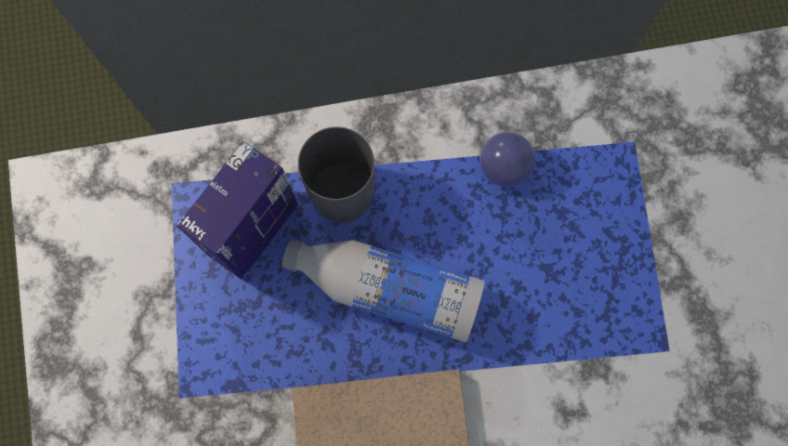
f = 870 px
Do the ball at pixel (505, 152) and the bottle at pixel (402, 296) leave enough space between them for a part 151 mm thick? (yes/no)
No.
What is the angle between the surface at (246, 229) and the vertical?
~0 degrees.
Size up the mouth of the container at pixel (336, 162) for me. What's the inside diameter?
~69 mm.
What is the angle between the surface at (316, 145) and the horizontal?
~89 degrees.
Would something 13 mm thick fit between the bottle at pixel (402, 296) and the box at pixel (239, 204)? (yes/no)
Yes.
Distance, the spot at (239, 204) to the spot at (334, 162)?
~165 mm.
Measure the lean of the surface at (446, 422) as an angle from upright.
~90 degrees.
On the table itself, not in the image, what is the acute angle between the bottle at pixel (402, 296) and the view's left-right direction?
~17 degrees.
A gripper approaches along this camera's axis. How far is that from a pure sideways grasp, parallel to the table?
~77 degrees.
